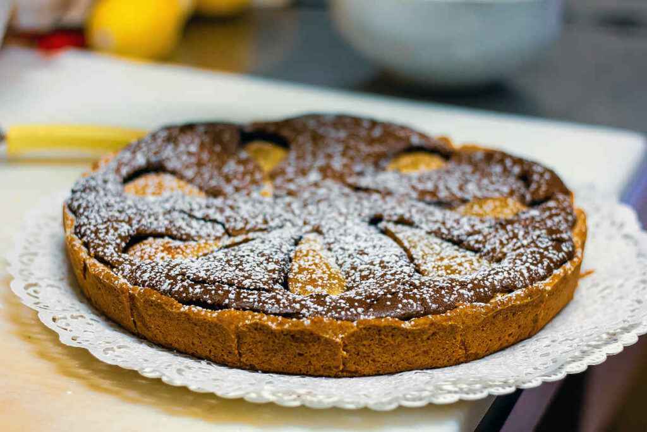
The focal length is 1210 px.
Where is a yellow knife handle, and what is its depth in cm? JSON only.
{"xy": [67, 138], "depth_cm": 77.7}
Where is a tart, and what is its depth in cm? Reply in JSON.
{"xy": [323, 246], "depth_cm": 61.8}
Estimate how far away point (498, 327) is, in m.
0.562
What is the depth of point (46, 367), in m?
0.564
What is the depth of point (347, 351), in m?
0.544
